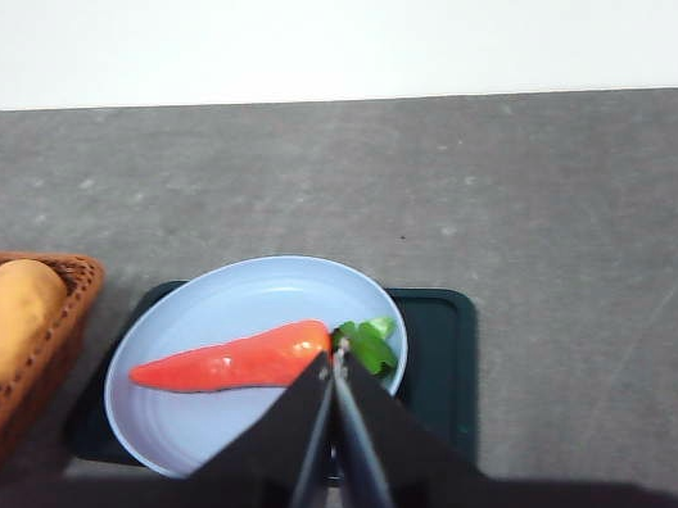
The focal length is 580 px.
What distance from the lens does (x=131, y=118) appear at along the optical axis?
0.805 m

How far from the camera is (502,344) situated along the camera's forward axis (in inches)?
16.25

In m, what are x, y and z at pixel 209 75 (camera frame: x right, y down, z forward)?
(-0.175, -0.243, 0.785)

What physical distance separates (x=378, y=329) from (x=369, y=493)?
30.4 centimetres

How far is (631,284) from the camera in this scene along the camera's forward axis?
0.443 m

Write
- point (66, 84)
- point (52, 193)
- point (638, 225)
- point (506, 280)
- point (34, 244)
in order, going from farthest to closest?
1. point (66, 84)
2. point (52, 193)
3. point (34, 244)
4. point (638, 225)
5. point (506, 280)

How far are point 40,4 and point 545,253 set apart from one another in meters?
0.717

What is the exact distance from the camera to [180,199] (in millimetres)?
623

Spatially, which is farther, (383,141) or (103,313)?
(383,141)

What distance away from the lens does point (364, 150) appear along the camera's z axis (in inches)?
25.83

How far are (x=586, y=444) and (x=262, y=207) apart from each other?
14.51 inches

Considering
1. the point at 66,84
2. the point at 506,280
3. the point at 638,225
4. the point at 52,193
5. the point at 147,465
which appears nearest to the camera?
the point at 147,465

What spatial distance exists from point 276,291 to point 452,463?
0.383 m

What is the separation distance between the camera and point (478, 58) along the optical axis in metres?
0.702

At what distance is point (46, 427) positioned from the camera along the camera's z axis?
1.313ft

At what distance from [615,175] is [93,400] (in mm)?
497

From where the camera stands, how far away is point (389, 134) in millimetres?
679

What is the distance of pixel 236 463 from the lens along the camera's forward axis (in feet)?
0.268

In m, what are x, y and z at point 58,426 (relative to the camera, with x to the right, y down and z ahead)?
(-0.194, 0.119, 0.400)

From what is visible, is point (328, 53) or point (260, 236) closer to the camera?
point (260, 236)

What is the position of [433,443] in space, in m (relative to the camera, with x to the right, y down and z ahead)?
(0.015, 0.029, 0.089)

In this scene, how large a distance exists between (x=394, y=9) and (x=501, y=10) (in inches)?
4.78

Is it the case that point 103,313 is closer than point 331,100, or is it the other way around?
point 103,313
